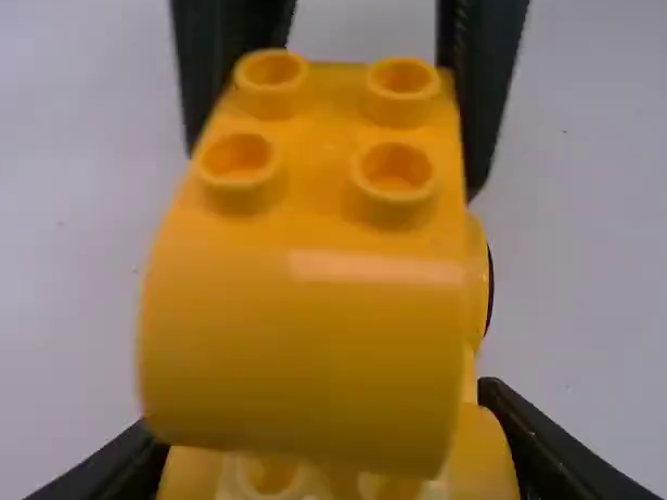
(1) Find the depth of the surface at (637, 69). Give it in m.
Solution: The camera depth at the surface at (637, 69) is 0.179 meters.
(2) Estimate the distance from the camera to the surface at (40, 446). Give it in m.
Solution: Measured from the camera, the surface at (40, 446) is 0.100 meters away.
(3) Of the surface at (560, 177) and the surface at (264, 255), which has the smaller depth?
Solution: Between the surface at (560, 177) and the surface at (264, 255), the one closer to the camera is the surface at (264, 255).
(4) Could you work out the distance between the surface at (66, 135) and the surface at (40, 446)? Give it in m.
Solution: The straight-line distance between the surface at (66, 135) and the surface at (40, 446) is 0.119 meters.
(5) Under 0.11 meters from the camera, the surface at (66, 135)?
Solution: No.
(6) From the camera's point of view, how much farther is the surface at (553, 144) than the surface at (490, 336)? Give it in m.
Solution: With the surface at (490, 336) set to zero depth, the surface at (553, 144) sits at 0.042 meters.
